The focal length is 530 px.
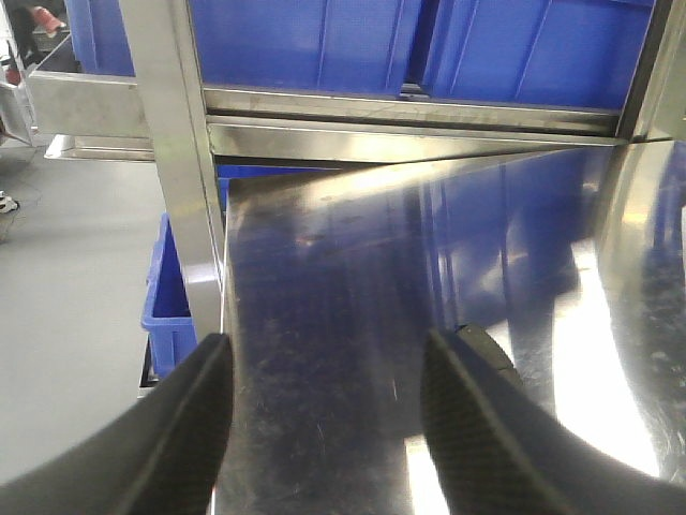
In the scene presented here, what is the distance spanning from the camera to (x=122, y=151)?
669mm

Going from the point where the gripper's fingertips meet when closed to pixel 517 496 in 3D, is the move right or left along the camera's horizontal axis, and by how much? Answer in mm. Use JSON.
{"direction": "right", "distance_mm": 25}

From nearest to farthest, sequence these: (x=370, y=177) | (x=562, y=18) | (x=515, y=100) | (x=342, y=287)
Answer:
(x=342, y=287) → (x=370, y=177) → (x=562, y=18) → (x=515, y=100)

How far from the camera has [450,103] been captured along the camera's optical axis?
2.354 ft

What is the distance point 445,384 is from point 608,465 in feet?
0.12

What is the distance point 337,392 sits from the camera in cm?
38.2

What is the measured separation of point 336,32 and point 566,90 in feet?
1.15

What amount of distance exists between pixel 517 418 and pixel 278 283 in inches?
16.21

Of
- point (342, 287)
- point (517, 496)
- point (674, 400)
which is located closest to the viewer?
point (517, 496)

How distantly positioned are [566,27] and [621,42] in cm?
9.0

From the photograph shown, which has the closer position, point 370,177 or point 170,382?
point 170,382

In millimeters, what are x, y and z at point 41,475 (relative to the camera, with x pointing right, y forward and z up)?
(-35, 64, -29)

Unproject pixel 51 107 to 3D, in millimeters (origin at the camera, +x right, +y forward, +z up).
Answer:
(-319, 616, 147)

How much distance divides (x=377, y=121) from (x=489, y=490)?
655 millimetres

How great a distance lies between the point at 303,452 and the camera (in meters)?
0.34

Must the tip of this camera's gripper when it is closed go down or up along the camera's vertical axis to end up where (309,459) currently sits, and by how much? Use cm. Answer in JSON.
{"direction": "down", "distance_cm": 11.2}

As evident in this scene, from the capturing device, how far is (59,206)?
2.00 metres

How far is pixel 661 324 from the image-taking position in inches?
17.12

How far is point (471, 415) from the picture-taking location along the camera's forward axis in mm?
92

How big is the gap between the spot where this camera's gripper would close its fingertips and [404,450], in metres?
0.25

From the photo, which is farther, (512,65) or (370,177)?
(512,65)

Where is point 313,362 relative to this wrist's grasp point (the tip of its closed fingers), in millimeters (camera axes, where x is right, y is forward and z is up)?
(-12, 285, -67)

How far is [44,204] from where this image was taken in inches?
79.40

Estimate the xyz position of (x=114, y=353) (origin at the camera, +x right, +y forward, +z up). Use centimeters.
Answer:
(-56.7, 141.1, -31.2)

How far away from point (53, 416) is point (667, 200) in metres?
1.32

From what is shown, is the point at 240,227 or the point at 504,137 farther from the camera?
the point at 504,137

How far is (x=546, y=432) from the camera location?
0.08 m
